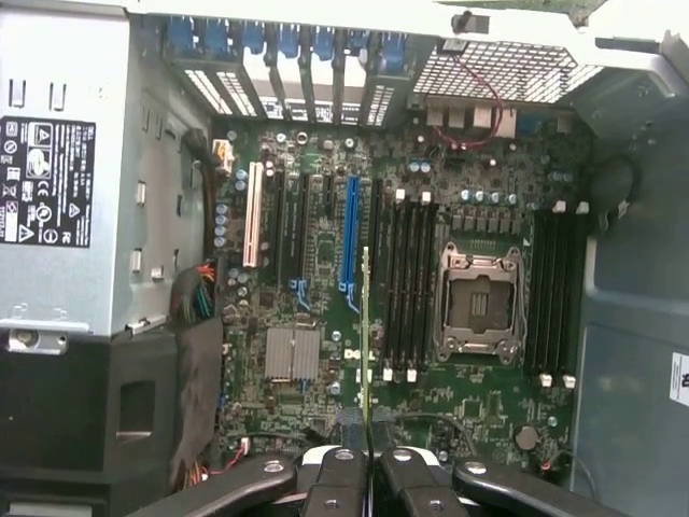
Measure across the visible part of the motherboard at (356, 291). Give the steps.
Real span ~ 30.8 cm
Opposite edges: (216, 291), (575, 291)
Apparent span = 575 - 216 = 359 px
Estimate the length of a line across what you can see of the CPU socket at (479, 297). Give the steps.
Real span ~ 8.4 cm
Opposite edges: (477, 353), (482, 256)
Apparent span = sqrt((482 - 477)**2 + (353 - 256)**2) = 97 px
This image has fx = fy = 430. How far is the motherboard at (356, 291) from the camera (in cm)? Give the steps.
Distance from the camera = focal length * real span / apparent span = 430 * 30.8 / 359 = 36.9 cm
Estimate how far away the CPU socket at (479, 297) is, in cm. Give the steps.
Distance from the camera = focal length * real span / apparent span = 430 * 8.4 / 97 = 37.2 cm
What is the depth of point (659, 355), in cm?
28.2
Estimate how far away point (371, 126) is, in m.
0.36
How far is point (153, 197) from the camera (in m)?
0.26
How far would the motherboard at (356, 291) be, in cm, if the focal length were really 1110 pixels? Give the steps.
Distance from the camera = focal length * real span / apparent span = 1110 * 30.8 / 359 = 95.2 cm
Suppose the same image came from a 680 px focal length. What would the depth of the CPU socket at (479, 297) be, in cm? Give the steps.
Distance from the camera = focal length * real span / apparent span = 680 * 8.4 / 97 = 58.9 cm
